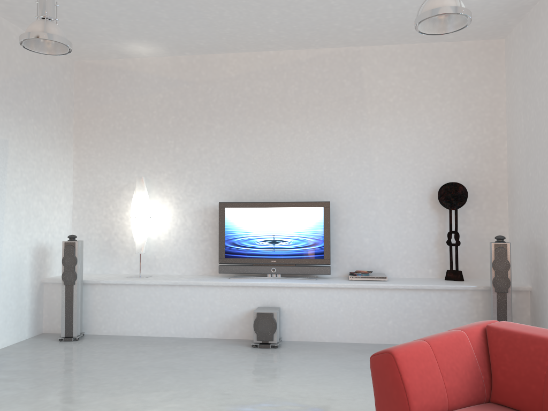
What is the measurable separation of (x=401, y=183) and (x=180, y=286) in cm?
291

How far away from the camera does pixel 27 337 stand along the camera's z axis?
541 cm

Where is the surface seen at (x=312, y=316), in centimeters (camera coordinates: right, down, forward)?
(42, 123, 526)

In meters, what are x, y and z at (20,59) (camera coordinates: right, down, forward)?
(-2.84, -1.63, 5.32)

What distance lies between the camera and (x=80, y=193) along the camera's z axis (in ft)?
20.8

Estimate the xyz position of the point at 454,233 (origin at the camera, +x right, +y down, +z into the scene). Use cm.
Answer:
(206, 31, 542)

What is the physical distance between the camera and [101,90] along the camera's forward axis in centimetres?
634

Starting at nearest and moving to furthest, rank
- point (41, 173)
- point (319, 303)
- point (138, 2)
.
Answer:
1. point (138, 2)
2. point (319, 303)
3. point (41, 173)

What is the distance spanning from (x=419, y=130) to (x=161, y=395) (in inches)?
162

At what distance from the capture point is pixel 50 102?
5.87 metres

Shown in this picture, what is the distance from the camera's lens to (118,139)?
628 centimetres

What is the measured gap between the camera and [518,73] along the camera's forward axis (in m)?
5.24

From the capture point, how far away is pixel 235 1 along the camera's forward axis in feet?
15.4

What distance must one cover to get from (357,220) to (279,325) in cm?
162

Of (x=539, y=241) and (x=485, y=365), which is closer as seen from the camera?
(x=485, y=365)

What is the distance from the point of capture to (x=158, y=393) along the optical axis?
3.68m

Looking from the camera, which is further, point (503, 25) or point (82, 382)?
point (503, 25)

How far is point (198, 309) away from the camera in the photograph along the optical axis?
5.44 meters

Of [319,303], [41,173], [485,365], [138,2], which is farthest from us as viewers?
[41,173]

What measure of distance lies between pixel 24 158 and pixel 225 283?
2685 mm

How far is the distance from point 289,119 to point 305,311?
2.37 metres

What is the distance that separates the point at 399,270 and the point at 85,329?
3.82 m

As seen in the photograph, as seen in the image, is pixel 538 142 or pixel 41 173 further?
pixel 41 173
